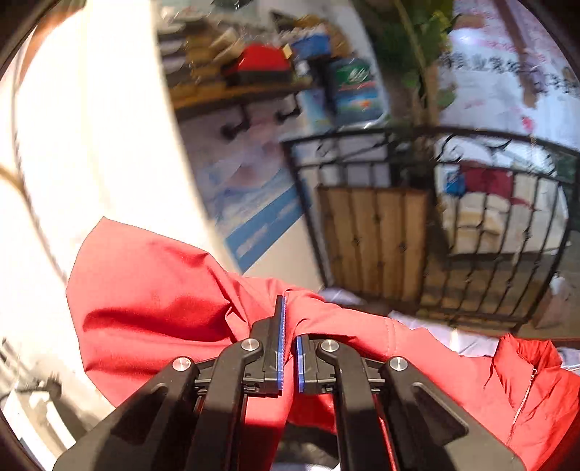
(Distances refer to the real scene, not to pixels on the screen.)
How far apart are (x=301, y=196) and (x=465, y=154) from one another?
1.332m

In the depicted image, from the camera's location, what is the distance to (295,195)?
1062 millimetres

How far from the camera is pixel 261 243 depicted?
93.8cm

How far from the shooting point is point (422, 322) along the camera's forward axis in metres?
0.575

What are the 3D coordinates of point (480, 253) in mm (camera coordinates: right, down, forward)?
(1190, 57, 1016)

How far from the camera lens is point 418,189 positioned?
76.7 centimetres

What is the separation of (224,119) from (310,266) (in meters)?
0.875

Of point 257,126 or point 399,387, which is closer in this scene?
point 399,387

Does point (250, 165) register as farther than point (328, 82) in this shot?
No

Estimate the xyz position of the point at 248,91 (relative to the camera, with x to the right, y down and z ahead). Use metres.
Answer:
(-0.117, -0.427, 0.512)

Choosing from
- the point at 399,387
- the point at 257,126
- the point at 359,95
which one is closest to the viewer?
the point at 399,387

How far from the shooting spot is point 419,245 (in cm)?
88.2

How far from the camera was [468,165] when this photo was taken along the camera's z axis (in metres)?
1.174

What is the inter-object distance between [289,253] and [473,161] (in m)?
1.520

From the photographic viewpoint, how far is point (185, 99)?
0.374 metres

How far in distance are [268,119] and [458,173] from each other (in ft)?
4.517

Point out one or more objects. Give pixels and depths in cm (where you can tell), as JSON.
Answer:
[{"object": "black railing", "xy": [471, 232], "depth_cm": 101.8}, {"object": "red jacket", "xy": [156, 301]}]

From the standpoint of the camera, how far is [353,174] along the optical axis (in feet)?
3.152
